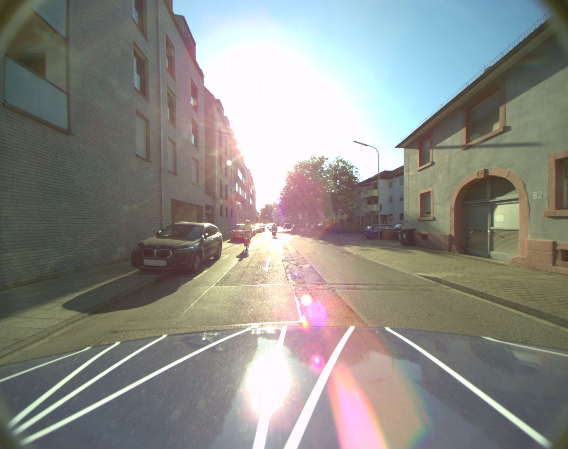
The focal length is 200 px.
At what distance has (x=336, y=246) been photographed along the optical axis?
48.0 ft

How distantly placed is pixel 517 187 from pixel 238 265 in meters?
10.0

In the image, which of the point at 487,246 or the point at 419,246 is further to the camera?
the point at 419,246

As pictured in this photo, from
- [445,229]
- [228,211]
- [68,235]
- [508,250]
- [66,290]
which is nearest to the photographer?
[66,290]

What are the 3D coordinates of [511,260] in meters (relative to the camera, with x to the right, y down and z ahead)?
(7.86, 1.18, 6.93)

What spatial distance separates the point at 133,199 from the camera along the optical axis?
8475 millimetres

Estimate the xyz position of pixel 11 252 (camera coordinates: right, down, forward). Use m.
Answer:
(-6.21, 0.58, 4.52)

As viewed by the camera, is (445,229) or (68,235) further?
(445,229)

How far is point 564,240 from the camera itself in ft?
17.2

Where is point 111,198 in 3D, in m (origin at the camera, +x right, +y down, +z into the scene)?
(-6.39, -1.02, 7.35)

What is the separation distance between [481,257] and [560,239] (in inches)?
119

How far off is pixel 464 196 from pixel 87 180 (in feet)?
47.5

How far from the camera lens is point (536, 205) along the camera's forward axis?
5.85 m

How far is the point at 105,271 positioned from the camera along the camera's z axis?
6.82 metres

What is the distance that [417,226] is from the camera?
40.1 feet

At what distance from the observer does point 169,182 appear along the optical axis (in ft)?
37.9

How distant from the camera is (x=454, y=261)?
8.06 m

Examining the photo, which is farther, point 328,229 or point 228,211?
point 328,229

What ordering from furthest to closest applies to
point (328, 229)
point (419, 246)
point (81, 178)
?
point (328, 229) → point (419, 246) → point (81, 178)

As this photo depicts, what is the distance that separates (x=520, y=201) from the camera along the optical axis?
6.31 meters

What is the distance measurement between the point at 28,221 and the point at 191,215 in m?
12.2

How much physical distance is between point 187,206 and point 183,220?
4.21 feet

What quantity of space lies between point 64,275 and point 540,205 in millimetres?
13779
